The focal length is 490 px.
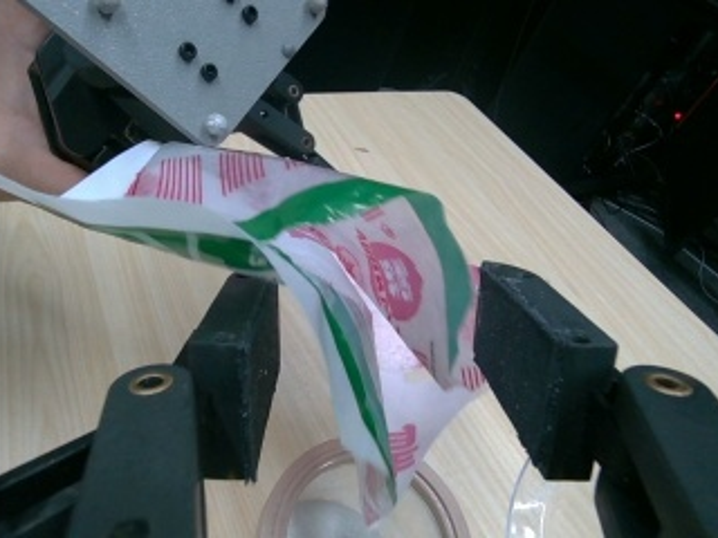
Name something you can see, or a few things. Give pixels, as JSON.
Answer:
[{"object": "clear cup", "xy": [351, 507]}, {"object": "bag", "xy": [357, 279]}]

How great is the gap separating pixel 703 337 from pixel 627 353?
10.0cm

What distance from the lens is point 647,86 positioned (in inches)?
65.86

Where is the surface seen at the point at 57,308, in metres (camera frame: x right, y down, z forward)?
(-0.191, 0.025, 0.298)

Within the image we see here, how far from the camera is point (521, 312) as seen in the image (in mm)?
83

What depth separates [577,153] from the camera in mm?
1524

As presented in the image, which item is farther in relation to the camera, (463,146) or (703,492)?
(463,146)

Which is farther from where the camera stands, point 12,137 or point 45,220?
point 45,220

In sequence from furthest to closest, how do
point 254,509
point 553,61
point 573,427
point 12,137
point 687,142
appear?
point 687,142, point 553,61, point 254,509, point 12,137, point 573,427

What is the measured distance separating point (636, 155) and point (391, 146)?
162.2cm

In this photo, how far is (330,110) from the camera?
0.547 meters

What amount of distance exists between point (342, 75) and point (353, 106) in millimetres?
960

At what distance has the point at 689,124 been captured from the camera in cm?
174.2

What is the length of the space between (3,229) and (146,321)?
0.414 feet

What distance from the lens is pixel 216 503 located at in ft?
0.822

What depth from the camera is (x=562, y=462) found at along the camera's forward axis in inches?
3.00

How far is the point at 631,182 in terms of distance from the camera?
1810mm

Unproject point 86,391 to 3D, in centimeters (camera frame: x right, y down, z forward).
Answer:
(-15.5, 7.0, 27.0)
